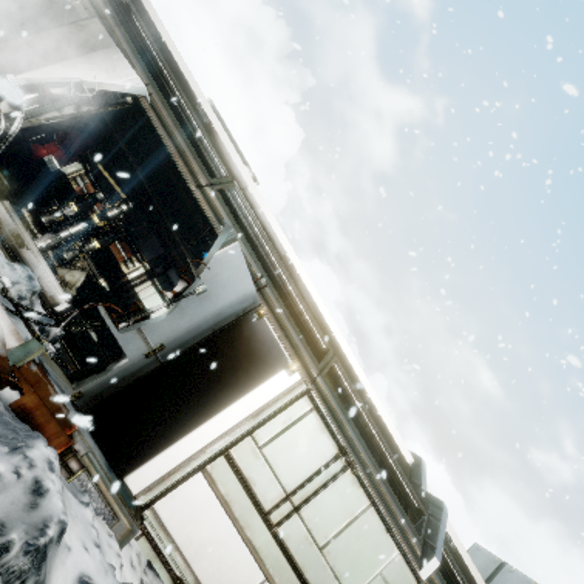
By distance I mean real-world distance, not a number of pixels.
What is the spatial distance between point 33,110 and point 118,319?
3.18 m

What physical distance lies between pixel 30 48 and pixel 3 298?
3.31 metres

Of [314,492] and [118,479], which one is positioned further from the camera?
[314,492]

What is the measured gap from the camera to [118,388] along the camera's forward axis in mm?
7188

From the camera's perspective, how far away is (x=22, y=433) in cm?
441

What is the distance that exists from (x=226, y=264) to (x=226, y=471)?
2.91 meters

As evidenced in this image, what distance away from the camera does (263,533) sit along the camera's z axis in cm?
750

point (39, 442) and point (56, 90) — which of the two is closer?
point (39, 442)

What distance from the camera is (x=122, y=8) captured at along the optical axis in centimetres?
929

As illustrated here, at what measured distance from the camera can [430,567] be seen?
27.6ft

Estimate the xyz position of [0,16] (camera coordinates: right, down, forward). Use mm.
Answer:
(-4006, -3886, 7267)

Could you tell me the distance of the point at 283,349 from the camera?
7885mm

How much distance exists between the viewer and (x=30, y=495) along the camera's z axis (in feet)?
13.1

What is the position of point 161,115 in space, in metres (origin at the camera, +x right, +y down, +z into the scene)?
(-2.02, -2.83, 7.99)

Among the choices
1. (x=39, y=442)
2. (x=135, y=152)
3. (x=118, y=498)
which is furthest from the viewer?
(x=135, y=152)

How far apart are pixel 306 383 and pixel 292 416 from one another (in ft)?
1.81

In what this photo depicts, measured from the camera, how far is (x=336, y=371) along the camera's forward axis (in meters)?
9.69

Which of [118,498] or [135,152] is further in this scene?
[135,152]

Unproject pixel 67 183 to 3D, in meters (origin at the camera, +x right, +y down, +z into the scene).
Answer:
(-6.39, -3.25, 15.28)

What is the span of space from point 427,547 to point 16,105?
30.1 ft

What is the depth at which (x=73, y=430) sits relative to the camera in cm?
622

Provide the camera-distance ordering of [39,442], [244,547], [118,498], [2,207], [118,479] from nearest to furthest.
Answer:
[39,442]
[118,498]
[118,479]
[244,547]
[2,207]

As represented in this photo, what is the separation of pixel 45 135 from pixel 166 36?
301 inches
